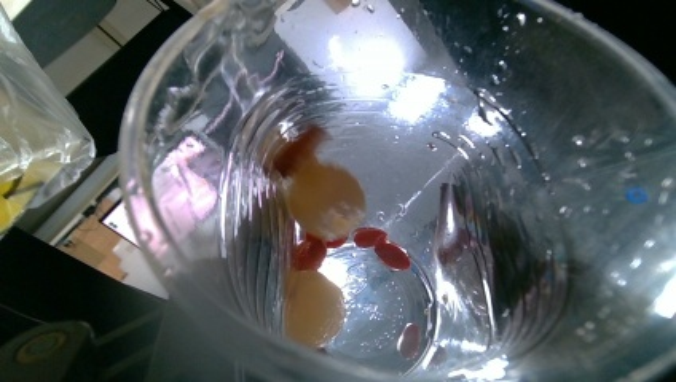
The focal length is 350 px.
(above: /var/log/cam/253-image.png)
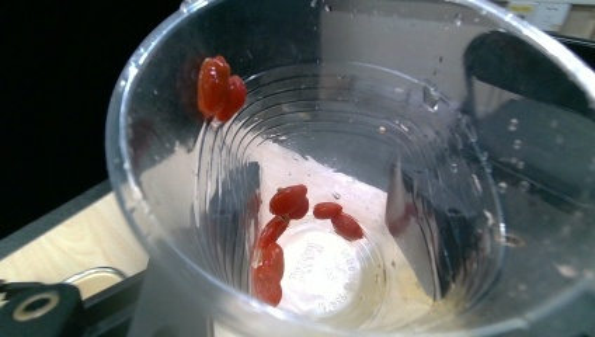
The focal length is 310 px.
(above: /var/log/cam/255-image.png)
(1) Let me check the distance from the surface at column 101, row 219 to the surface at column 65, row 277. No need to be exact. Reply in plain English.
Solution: The vector from the surface at column 101, row 219 to the surface at column 65, row 277 has a length of 0.10 meters.
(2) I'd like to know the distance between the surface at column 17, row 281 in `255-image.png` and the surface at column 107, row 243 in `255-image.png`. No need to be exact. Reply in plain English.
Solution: The 3D distance between the surface at column 17, row 281 in `255-image.png` and the surface at column 107, row 243 in `255-image.png` comes to 0.12 meters.
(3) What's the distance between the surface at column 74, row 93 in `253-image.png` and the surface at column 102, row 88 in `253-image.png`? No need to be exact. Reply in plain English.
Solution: The segment joining the surface at column 74, row 93 in `253-image.png` and the surface at column 102, row 88 in `253-image.png` has a length of 0.06 meters.
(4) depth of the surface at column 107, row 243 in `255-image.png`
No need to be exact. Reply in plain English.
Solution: The surface at column 107, row 243 in `255-image.png` has a depth from the camera of 0.47 meters.
